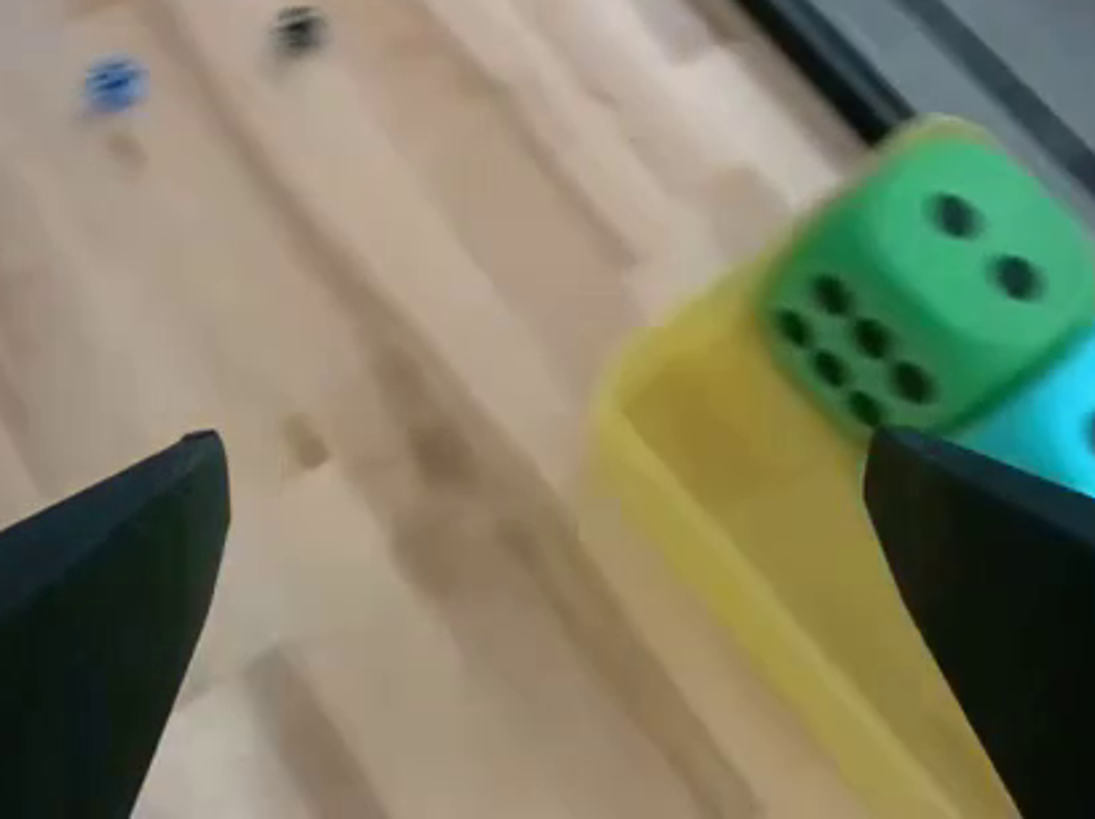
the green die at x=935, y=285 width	103mm
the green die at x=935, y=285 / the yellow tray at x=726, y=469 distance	99mm
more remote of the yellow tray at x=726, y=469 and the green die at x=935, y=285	the yellow tray
